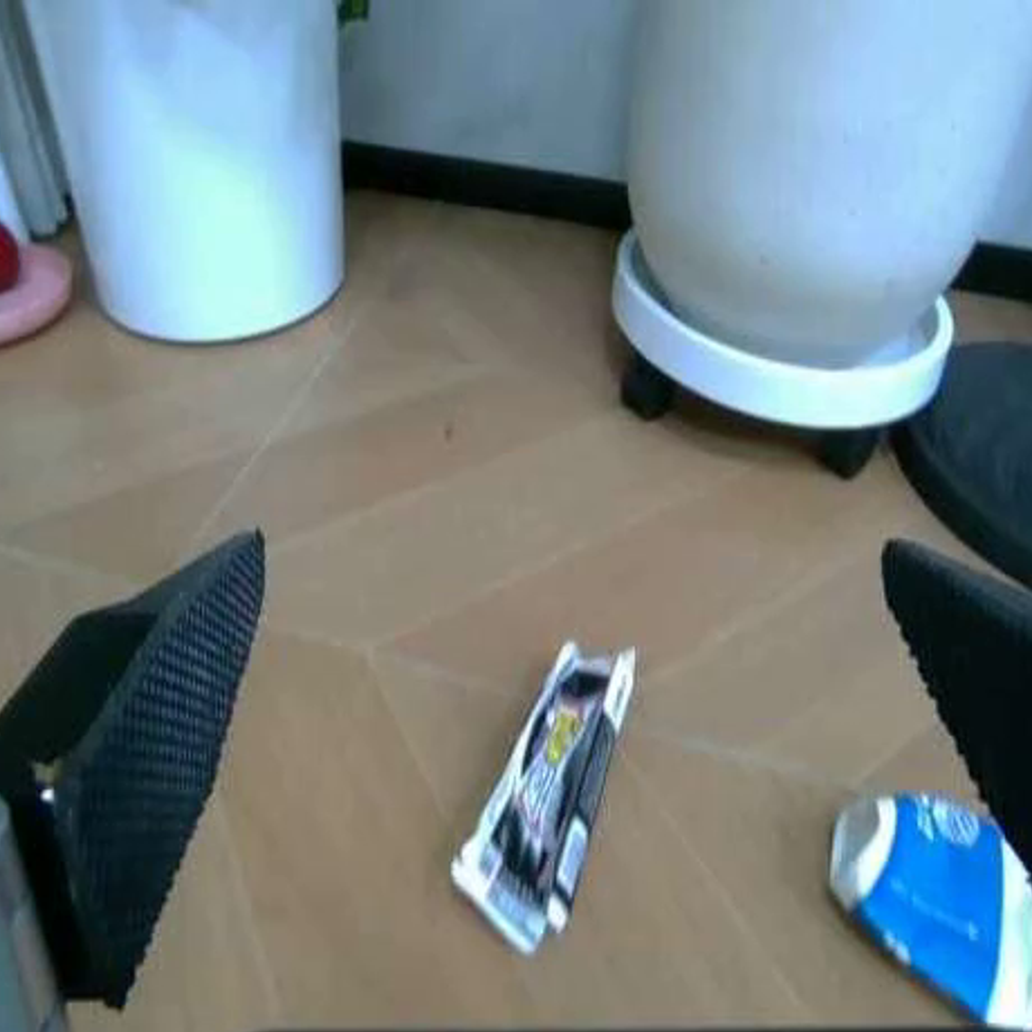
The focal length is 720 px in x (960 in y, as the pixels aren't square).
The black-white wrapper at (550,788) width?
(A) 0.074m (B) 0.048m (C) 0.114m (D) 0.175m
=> (A) 0.074m
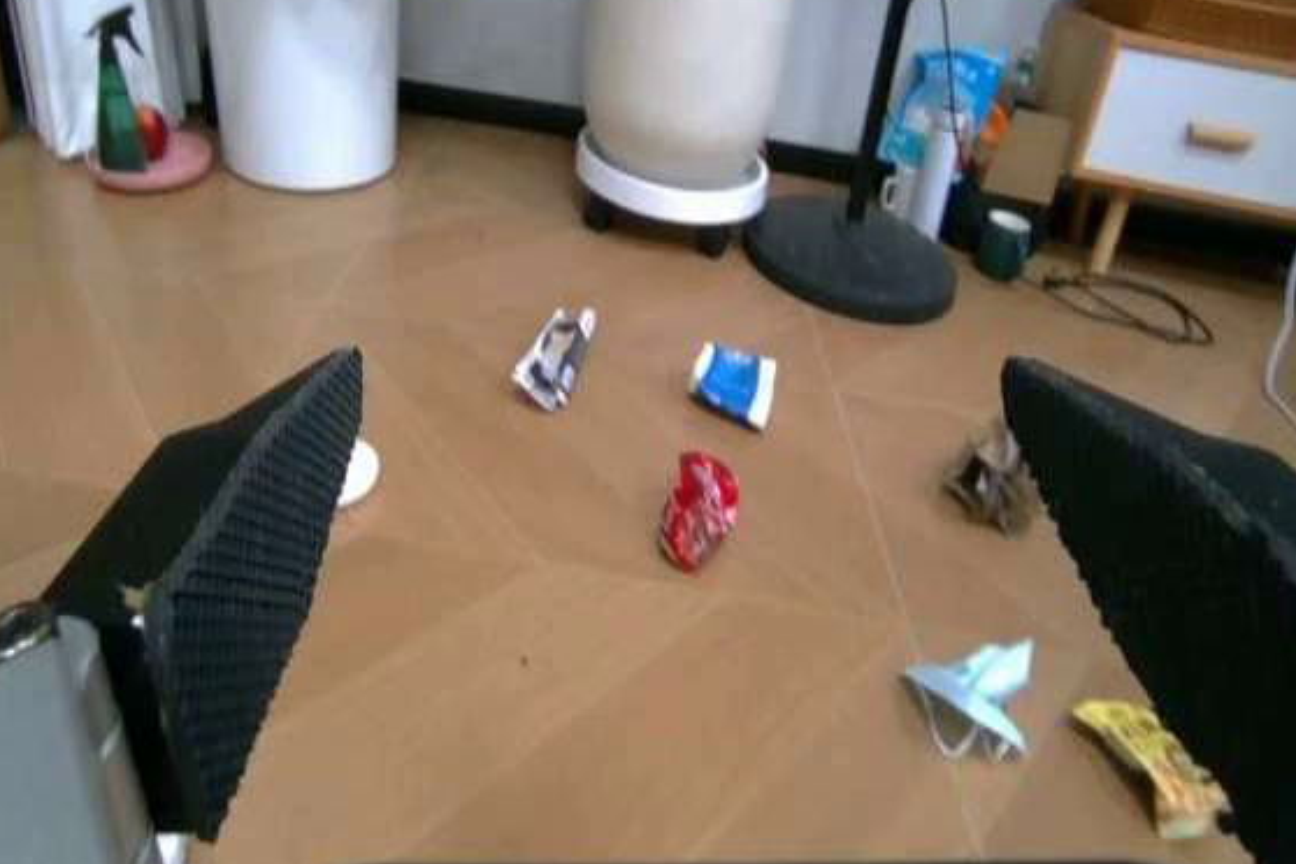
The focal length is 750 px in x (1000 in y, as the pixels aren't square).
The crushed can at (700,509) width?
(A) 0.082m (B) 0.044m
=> (A) 0.082m
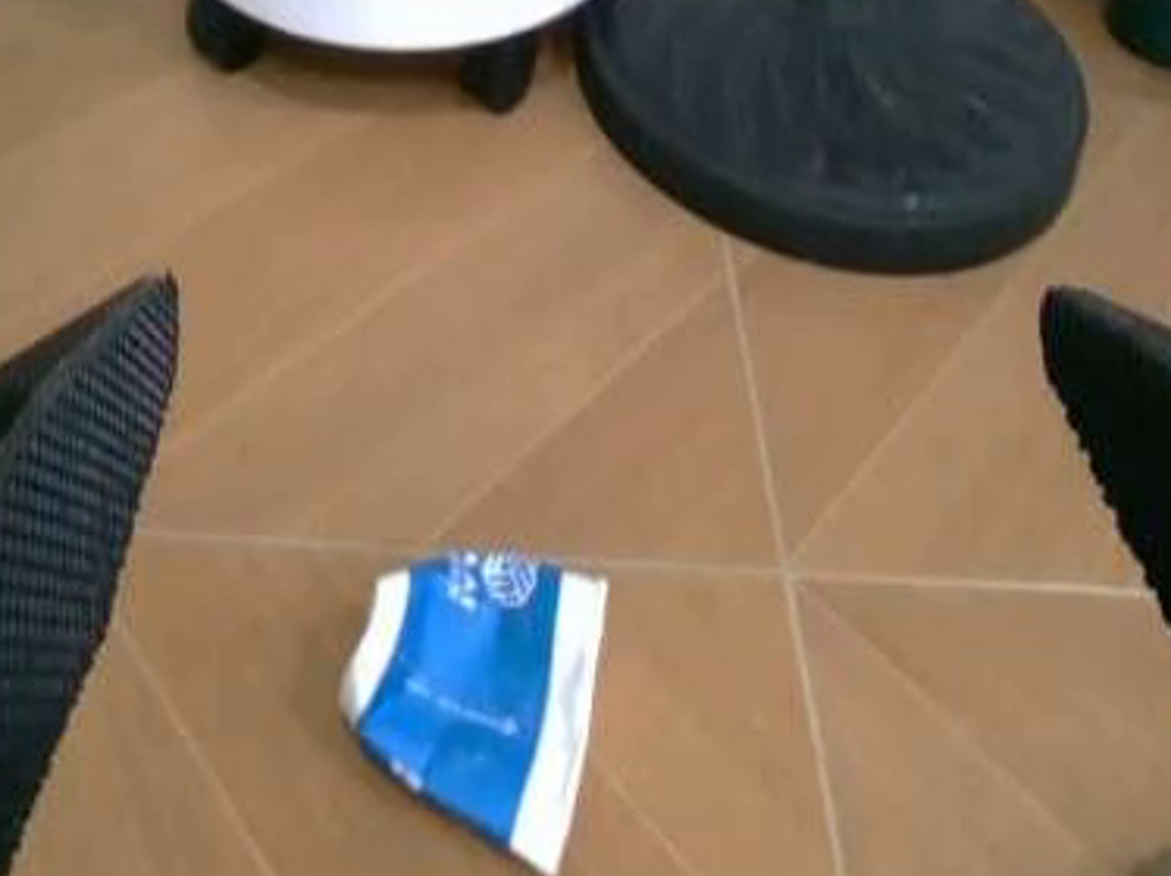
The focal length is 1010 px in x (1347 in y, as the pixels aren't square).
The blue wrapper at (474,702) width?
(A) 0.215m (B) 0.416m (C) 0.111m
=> (C) 0.111m
